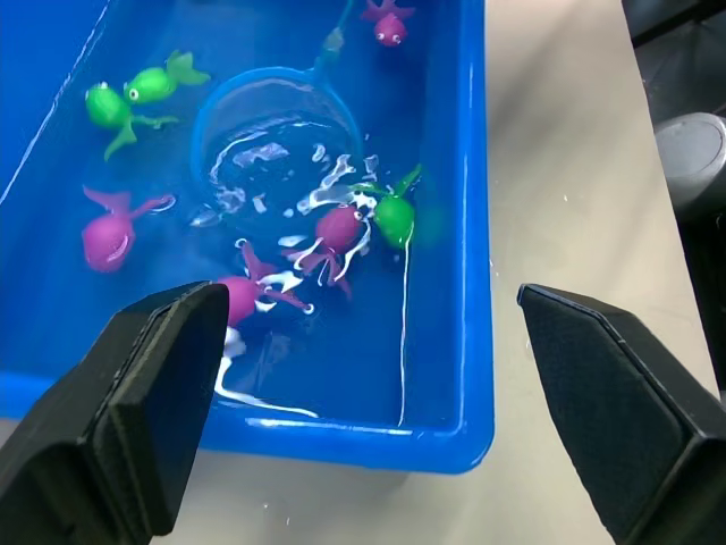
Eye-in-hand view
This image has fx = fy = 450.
Along the viewing direction, how far away is the spot at x=582, y=416? Use a full sentence.
Looking through the camera, the spot at x=582, y=416 is about 7.5 centimetres away.
Please determine whether the toy fish at x=112, y=233 is closer to the camera than the spot at x=559, y=378. Write 1 for yes and 0 for no.
0
Estimate how far from the lens the spot at x=359, y=235 is. Tell me briefly.
The scene depth at the spot at x=359, y=235 is 17.3 centimetres.
